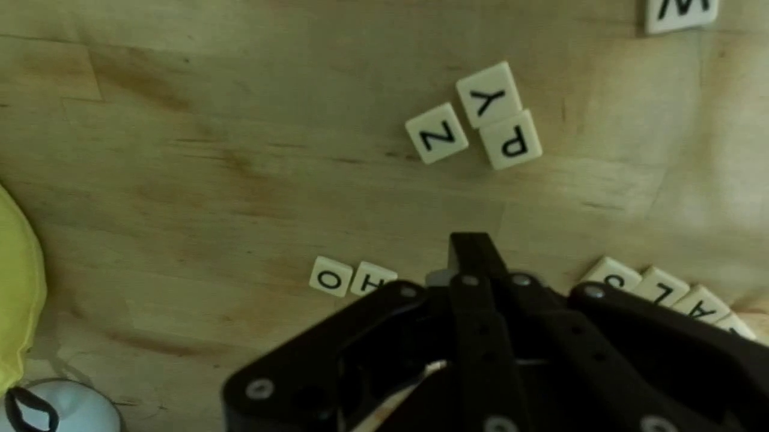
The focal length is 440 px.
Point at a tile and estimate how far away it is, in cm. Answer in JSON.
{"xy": [489, 96], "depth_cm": 15.6}
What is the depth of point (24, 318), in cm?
23.5
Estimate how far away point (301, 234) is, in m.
0.21
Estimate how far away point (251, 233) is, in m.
0.21
